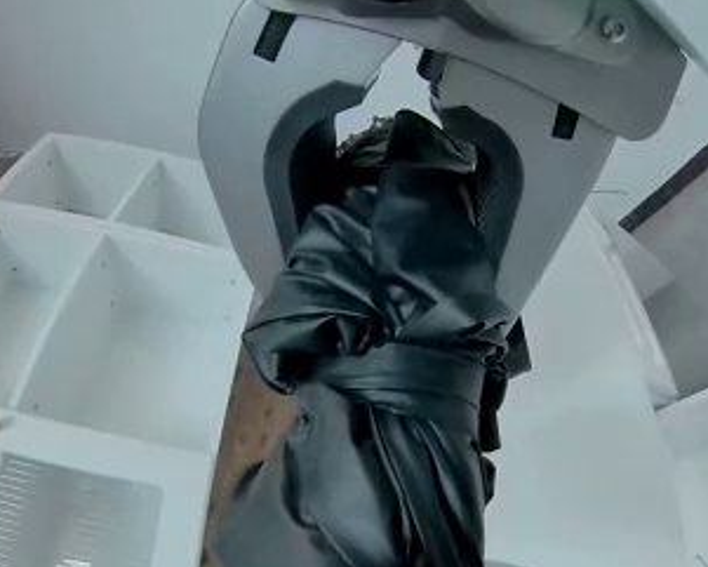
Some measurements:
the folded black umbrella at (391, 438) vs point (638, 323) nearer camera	the folded black umbrella at (391, 438)
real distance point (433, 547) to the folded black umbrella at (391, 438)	31 mm
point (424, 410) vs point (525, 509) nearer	point (424, 410)
